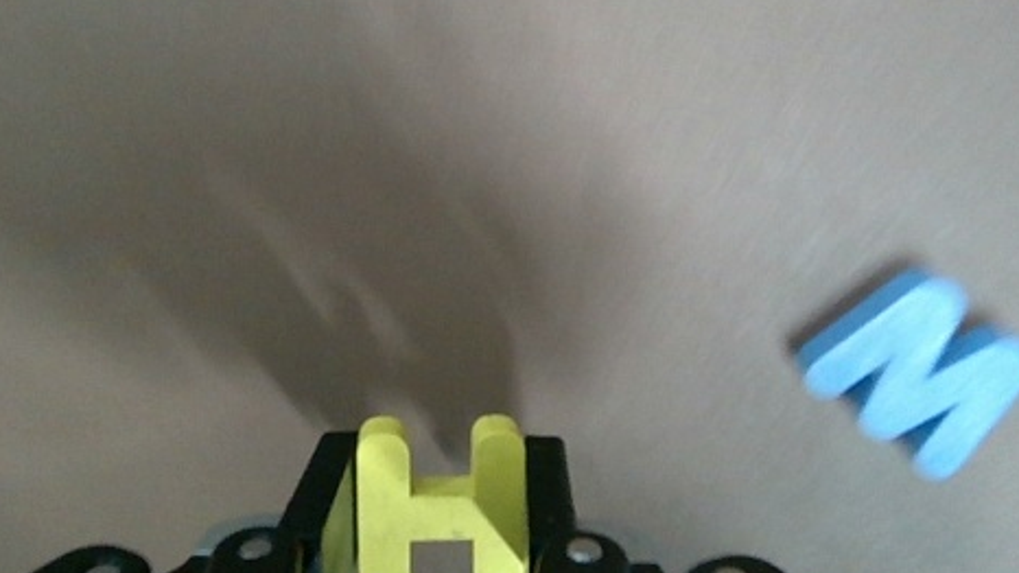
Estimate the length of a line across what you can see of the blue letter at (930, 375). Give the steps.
Real span ≈ 3.5 cm
Endpoints: (852, 312), (991, 425)
Span in the image = √((991 - 852)² + (425 - 312)²) = 179 px
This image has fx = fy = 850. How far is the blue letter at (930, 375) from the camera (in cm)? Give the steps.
Distance = focal length × real span / span in the image = 850 × 3.5 / 179 = 16.6 cm
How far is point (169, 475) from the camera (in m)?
0.185
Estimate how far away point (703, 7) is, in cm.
15.2
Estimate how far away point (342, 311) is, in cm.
17.2
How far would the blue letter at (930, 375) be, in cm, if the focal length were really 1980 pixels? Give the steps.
Distance = focal length × real span / span in the image = 1980 × 3.5 / 179 = 38.7 cm
